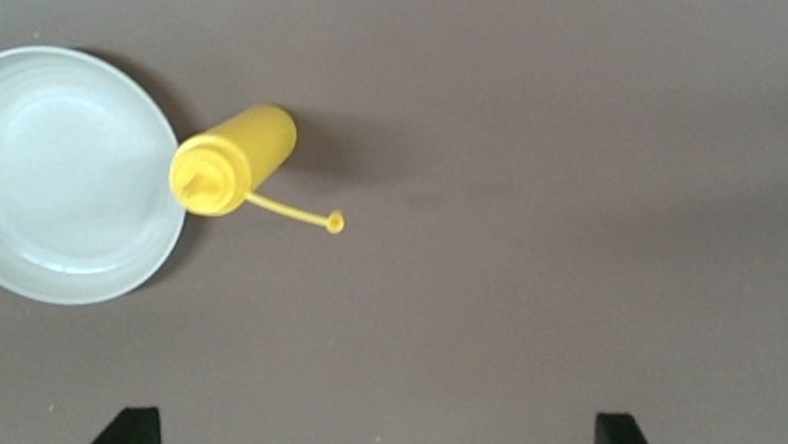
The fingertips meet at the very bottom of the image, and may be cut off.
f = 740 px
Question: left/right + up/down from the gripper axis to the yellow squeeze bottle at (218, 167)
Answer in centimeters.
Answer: 10.7cm to the left / 2.6cm up

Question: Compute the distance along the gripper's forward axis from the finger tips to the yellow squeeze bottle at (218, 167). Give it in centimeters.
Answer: 25.6cm

